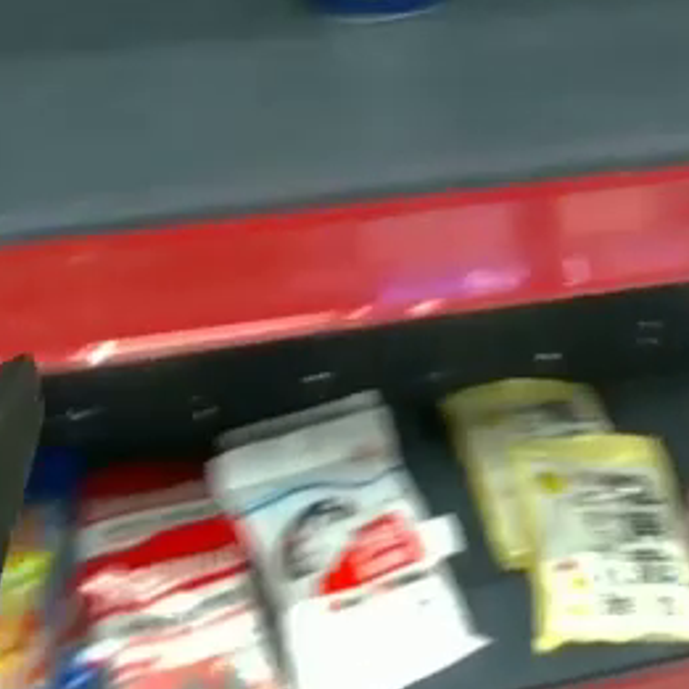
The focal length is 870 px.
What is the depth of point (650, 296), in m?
0.76
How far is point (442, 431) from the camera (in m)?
0.77
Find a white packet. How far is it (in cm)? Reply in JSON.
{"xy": [310, 481], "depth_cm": 67.2}
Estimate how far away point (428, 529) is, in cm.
66.2
